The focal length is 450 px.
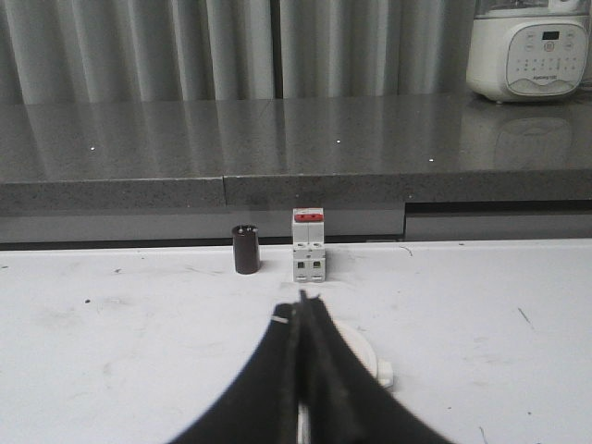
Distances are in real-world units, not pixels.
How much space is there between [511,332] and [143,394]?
1.058 feet

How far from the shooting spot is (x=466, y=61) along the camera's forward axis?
3.762 ft

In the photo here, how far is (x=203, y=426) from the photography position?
0.065 m

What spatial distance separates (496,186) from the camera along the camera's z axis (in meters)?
0.551

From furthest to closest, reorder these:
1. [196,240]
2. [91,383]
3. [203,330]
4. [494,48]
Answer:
[494,48] → [196,240] → [203,330] → [91,383]

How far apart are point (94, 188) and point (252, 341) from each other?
298 mm

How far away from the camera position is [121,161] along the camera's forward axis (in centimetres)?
64.5

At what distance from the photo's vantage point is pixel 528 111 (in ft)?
2.848

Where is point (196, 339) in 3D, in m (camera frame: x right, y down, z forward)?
(-0.090, 0.119, 0.424)

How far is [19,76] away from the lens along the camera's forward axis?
1.165 m

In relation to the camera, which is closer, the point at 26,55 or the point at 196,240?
the point at 196,240

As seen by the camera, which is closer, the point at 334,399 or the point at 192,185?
the point at 334,399

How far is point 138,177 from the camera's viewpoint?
1.893 feet

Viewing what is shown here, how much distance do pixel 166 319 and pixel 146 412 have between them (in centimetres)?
11.7

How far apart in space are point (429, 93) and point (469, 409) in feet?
3.027

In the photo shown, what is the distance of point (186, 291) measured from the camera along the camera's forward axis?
0.499 m

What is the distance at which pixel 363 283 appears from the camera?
1.645ft

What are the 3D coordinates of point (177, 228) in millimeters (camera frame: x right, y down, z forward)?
(-153, 22, 602)

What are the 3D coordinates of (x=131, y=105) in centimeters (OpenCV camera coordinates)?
(-39.3, -25.6, 111.4)

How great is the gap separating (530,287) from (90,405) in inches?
17.00

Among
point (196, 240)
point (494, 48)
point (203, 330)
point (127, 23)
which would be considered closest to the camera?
point (203, 330)

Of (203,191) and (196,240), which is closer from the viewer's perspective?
(203,191)

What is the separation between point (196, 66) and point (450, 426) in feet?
3.378
